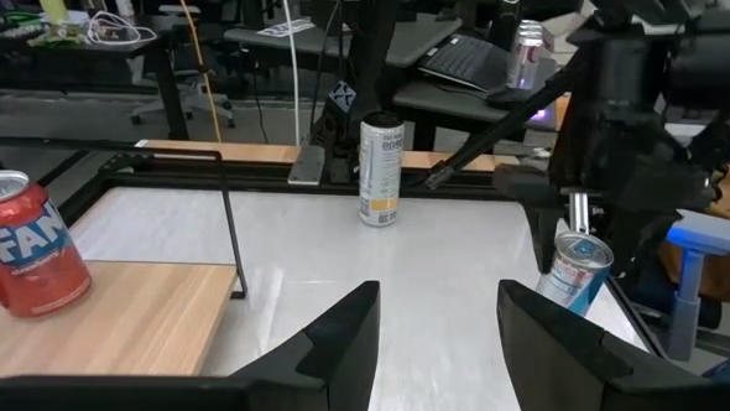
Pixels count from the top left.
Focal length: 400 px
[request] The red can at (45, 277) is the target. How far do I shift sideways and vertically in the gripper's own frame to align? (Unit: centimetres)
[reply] The alignment correction needed for the red can at (45, 277) in gripper coordinates is 30.8 cm to the left and 9.8 cm down.
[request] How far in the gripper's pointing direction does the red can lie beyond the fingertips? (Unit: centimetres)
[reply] The fingertips would draw even with the red can after a forward move of 19.9 cm.
